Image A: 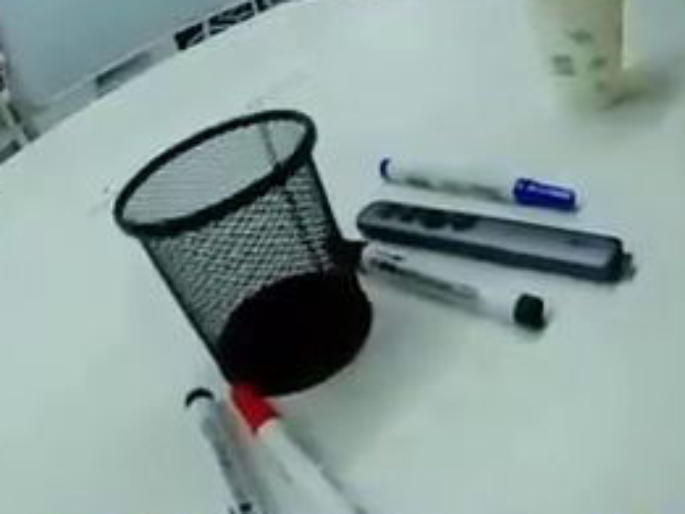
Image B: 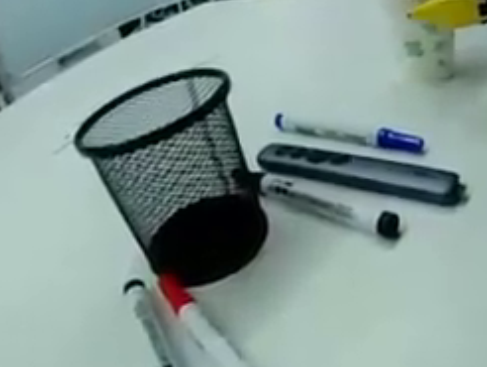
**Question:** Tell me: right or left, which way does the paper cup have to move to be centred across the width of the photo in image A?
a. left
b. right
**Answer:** a

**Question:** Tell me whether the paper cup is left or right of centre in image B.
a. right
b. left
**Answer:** a

